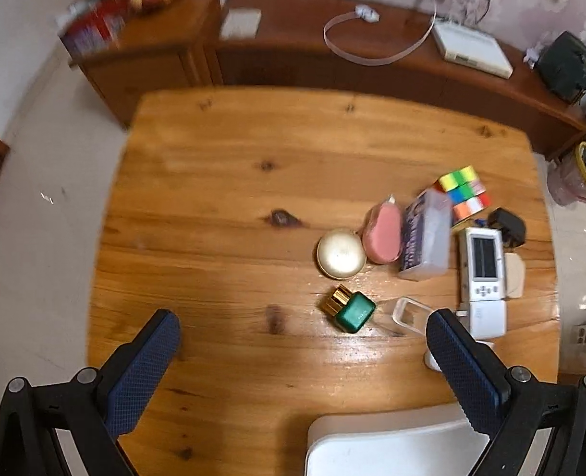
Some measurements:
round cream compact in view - yes
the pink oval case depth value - 0.301 m
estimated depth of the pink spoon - not in frame
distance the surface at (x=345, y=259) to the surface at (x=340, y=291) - 0.036 m
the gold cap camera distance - 0.270 m
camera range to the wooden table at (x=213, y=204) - 0.326 m
